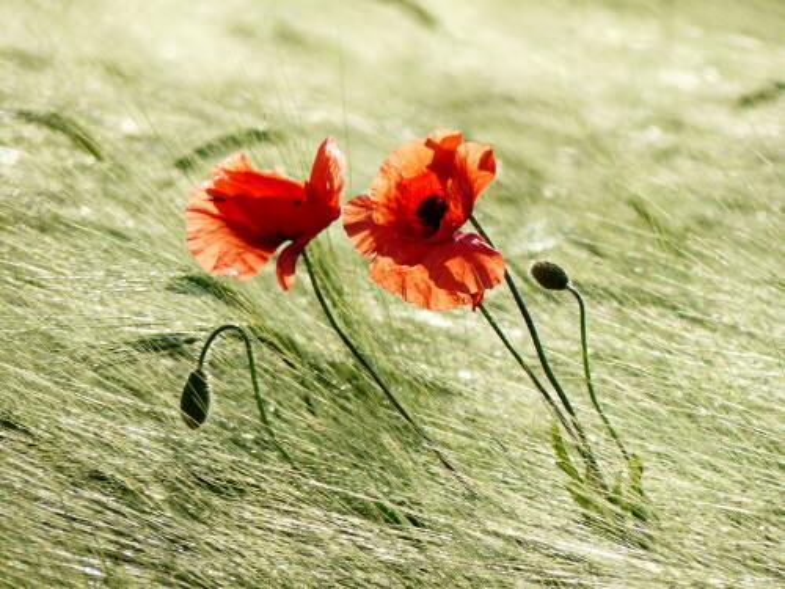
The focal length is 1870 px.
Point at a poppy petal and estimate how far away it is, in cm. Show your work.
Location: (441, 272)
Endpoints: (371, 277), (504, 266)
Apparent size = √((504 - 371)² + (277 - 266)²) = 133 px
Actual size ≈ 5.7 cm
Depth = focal length · actual size / apparent size = 1870 · 5.7 / 133 = 80.1 cm
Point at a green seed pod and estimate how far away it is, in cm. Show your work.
Location: (195, 399)
Endpoints: (192, 428), (198, 368)
Apparent size = √((198 - 192)² + (428 - 368)²) = 60 px
Actual size ≈ 2.6 cm
Depth = focal length · actual size / apparent size = 1870 · 2.6 / 60 = 81.0 cm
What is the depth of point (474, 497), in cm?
84.2
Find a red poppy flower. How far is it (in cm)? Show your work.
Location: (427, 223)
Endpoints: (429, 135), (429, 308)
Apparent size = 308 - 135 = 173 px
Actual size ≈ 7.5 cm
Depth = focal length · actual size / apparent size = 1870 · 7.5 / 173 = 81.1 cm
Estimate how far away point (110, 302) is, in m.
0.95
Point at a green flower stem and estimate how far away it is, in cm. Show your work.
Location: (545, 363)
Endpoints: (473, 215), (602, 482)
Apparent size = √((602 - 473)² + (482 - 215)²) = 297 px
Actual size ≈ 13.5 cm
Depth = focal length · actual size / apparent size = 1870 · 13.5 / 297 = 85.0 cm
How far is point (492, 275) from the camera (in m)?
0.80
